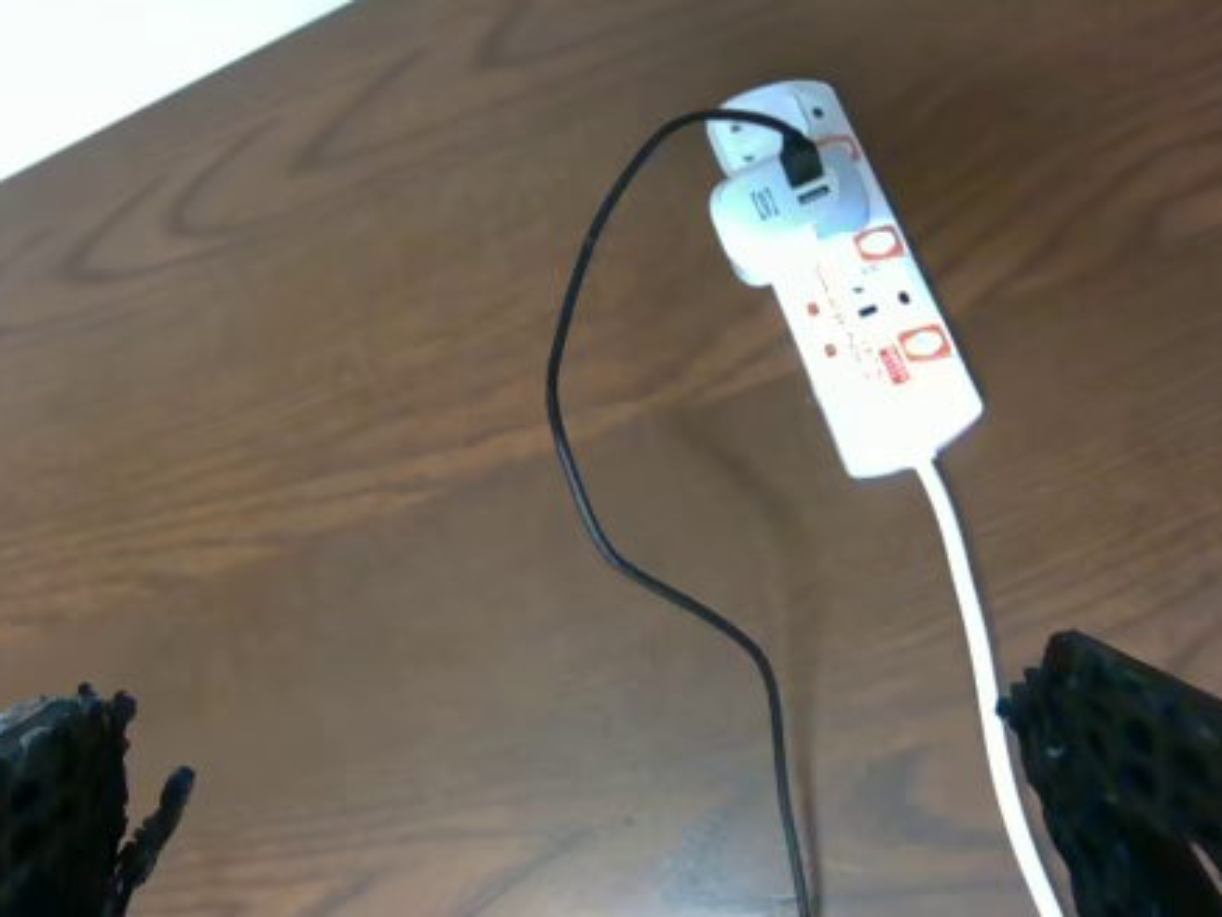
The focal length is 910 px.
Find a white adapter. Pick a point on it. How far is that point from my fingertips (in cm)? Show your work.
Where the fingertips would meet: at (537, 743), depth ~ 9.5 cm
White adapter: at (812, 236), depth ~ 40.9 cm
Forward = object depth - fingertip depth = 40.9 - 9.5 = 31.4 cm
Right of the fingertips ~ 12.3 cm
Down from the fingertips ~ -11.3 cm
Total distance = sqrt(forward**2 + right**2 + down**2) = sqrt(31.4**2 + 12.3**2 + (-11.3)**2) = 35.6 cm
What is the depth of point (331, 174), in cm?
58.3
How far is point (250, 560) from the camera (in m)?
0.529
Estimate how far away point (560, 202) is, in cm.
52.1
